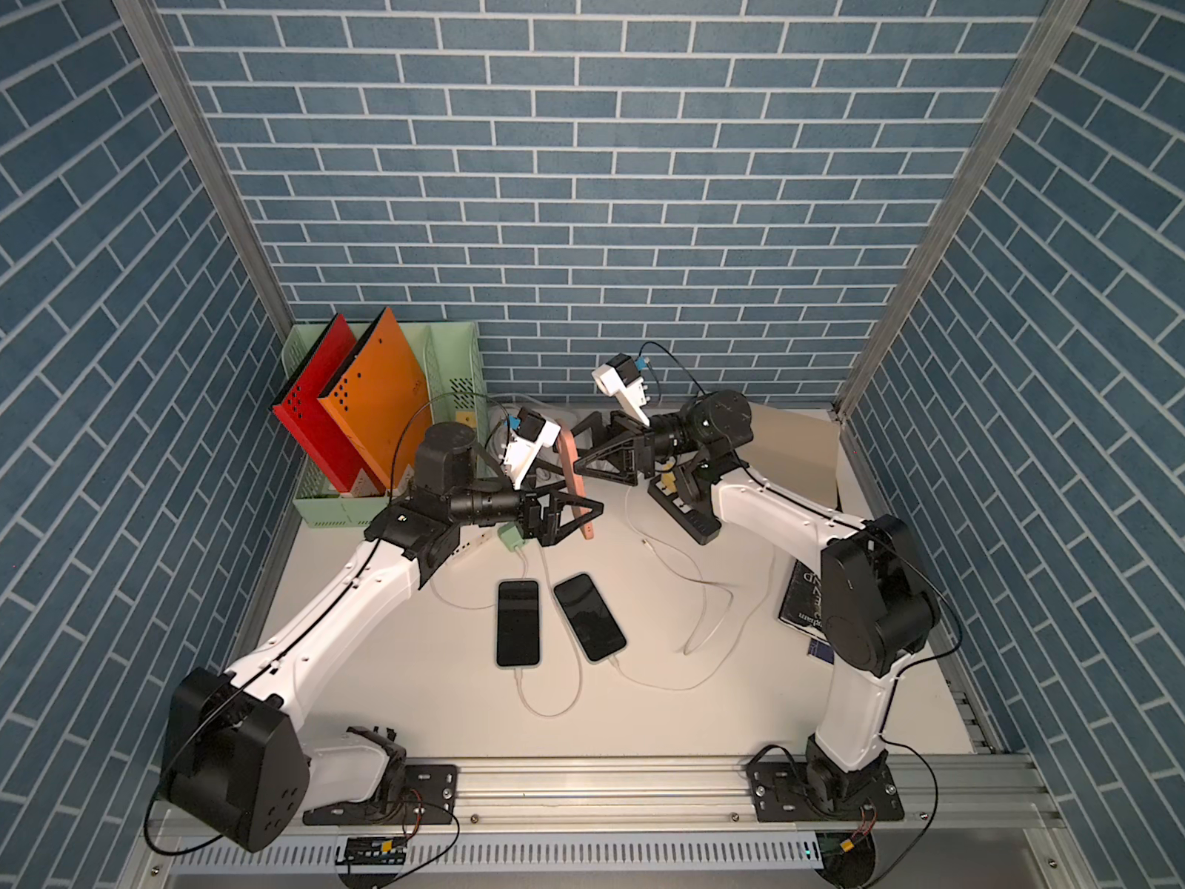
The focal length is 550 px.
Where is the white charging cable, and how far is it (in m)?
(699, 621), 0.921 m
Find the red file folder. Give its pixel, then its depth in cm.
(301, 406), 83.6 cm
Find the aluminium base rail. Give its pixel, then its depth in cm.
(344, 791), 58.4 cm
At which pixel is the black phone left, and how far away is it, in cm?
(518, 601), 93.7 cm
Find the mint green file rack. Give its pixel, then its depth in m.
(302, 339), 1.003 m
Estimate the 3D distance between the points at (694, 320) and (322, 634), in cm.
88.9
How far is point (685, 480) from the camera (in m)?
0.70
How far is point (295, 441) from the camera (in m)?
0.86
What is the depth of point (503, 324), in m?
1.10
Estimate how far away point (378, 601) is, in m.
0.51
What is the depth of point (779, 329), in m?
1.11
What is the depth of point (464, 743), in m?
0.78
